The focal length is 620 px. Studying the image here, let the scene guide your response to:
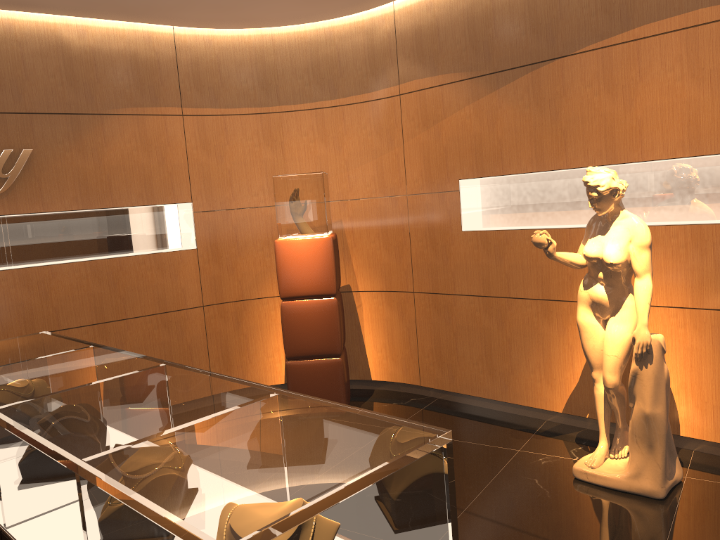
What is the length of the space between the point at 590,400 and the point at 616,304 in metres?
1.10

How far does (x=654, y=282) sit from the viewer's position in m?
3.96

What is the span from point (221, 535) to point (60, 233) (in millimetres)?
4432

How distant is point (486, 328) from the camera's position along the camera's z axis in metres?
4.89

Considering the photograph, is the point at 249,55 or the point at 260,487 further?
the point at 249,55

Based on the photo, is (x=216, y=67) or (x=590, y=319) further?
(x=216, y=67)

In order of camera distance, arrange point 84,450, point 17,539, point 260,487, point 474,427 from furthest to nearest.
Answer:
point 474,427, point 17,539, point 84,450, point 260,487

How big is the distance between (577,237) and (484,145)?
3.26 ft

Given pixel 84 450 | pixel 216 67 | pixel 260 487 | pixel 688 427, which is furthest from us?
pixel 216 67

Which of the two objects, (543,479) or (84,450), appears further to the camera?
(543,479)

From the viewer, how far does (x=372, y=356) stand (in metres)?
5.71

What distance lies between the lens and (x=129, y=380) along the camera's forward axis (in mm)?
2046

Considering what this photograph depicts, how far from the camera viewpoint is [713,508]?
10.7ft

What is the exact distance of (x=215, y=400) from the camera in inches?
68.8

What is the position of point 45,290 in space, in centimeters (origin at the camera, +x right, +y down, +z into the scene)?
(-242, 16, 480)

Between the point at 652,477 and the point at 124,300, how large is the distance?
4040mm

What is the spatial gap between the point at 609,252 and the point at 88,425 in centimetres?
280

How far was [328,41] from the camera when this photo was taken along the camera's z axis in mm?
5473

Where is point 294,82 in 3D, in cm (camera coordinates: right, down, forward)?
(-59, -168, 558)

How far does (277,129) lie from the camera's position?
562 cm

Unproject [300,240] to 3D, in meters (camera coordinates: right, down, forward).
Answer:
(-0.47, -0.23, 4.89)

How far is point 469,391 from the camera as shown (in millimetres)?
5094

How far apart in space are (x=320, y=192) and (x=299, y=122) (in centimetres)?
106
